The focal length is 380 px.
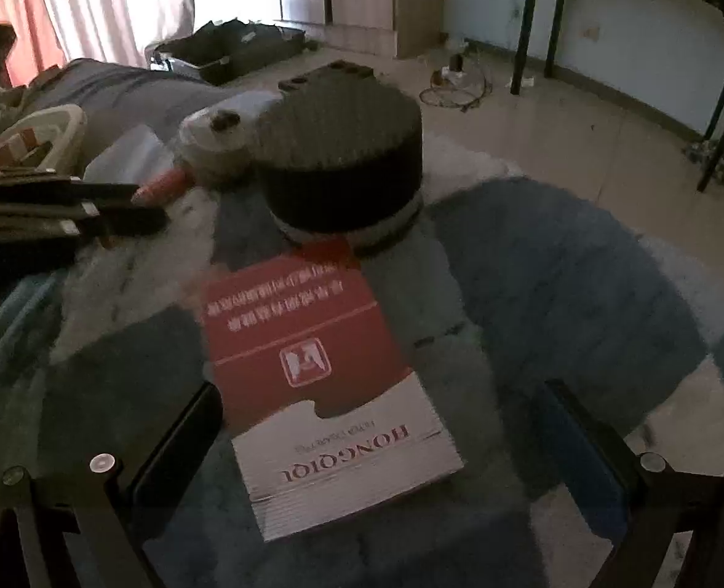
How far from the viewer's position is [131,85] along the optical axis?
0.384 m

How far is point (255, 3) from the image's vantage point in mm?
1619

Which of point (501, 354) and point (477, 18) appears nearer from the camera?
point (501, 354)

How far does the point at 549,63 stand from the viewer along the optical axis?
1339 millimetres

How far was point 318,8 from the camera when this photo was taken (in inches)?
57.72

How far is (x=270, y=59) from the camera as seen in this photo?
1492 millimetres

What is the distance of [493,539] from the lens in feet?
0.323

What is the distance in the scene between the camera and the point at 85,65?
1.638 feet

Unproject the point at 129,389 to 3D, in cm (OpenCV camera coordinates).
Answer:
(-11.9, 5.0, 16.5)

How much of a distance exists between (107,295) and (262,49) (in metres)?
1.685

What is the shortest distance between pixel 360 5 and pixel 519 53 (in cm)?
75.0

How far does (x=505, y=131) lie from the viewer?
1109 mm

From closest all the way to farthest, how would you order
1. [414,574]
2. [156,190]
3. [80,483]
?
1. [80,483]
2. [414,574]
3. [156,190]

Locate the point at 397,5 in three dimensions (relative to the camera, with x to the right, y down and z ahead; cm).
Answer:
(14.7, -122.4, 127.3)

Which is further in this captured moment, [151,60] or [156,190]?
[151,60]

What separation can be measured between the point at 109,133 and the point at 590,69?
1.805 metres

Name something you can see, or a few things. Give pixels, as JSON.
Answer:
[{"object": "black round box", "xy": [341, 161]}]

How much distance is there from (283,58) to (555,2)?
129.5 cm
